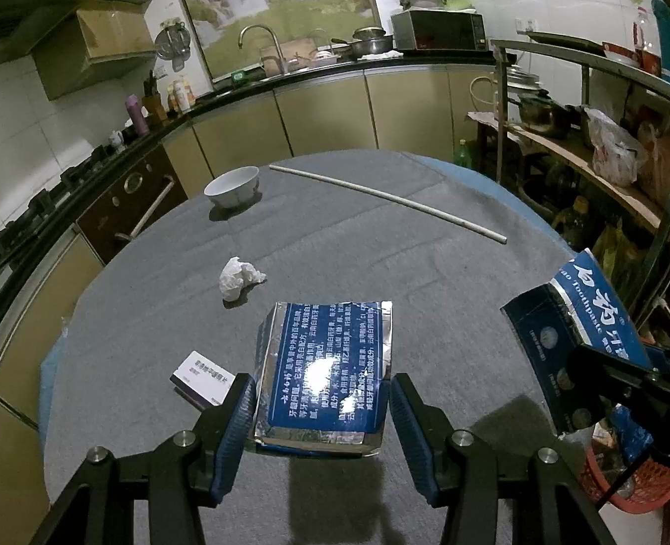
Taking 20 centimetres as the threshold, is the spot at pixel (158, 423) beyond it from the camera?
yes
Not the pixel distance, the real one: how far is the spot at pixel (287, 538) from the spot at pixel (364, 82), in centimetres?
It's about 157.0 centimetres.
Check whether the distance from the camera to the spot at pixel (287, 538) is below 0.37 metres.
yes
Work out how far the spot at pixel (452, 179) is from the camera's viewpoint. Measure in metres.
About 0.518 metres.
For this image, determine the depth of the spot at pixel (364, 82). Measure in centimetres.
Around 125.6 centimetres.
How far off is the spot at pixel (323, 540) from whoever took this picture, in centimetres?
It's 16.6 centimetres away.
